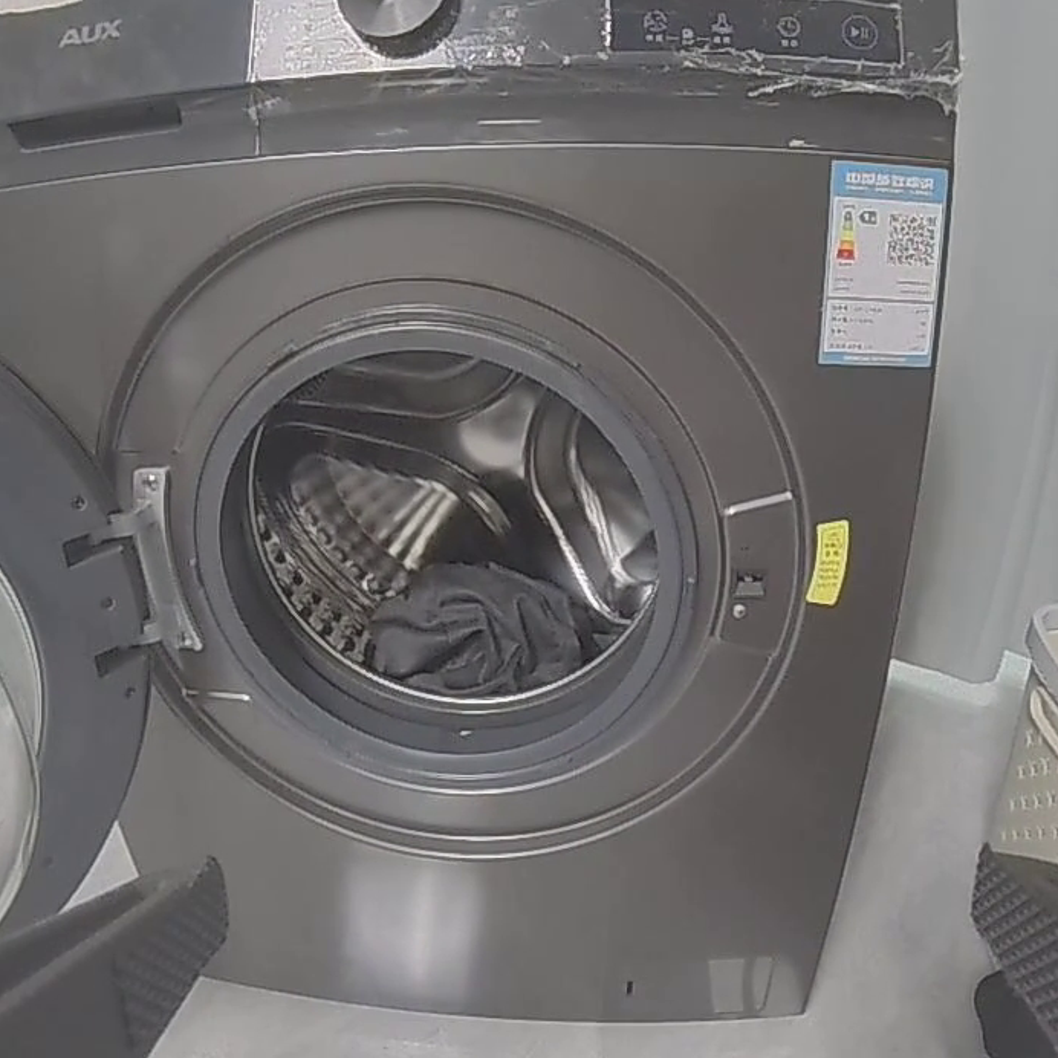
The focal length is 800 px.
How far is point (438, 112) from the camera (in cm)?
39.0
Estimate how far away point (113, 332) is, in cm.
44.1
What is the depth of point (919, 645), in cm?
114.4
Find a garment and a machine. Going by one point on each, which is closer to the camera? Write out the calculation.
Garment: pixel (467, 624), depth ≈ 63.5 cm
Machine: pixel (528, 176), depth ≈ 40.2 cm
Depths: 40.2 < 63.5
Closer to the camera: machine
